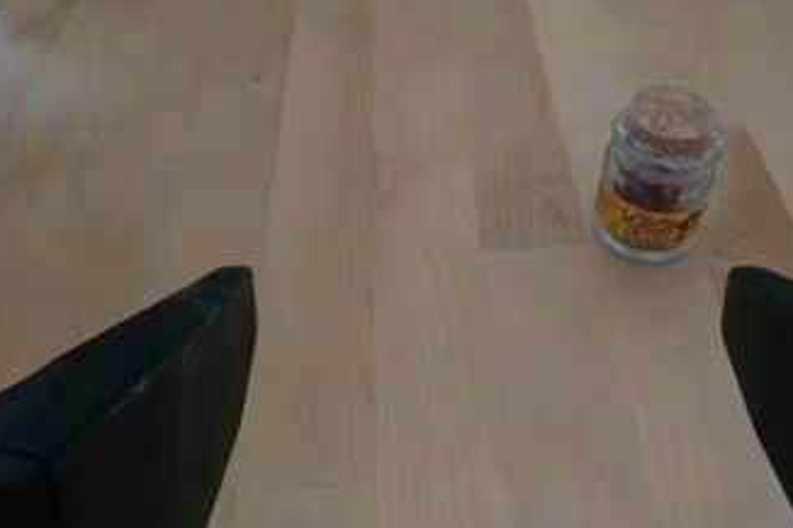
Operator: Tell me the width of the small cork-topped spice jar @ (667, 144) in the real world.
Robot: 3.9 centimeters
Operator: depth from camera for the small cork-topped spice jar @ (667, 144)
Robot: 27.0 centimeters
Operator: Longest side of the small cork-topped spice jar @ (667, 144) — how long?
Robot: 6.5 centimeters
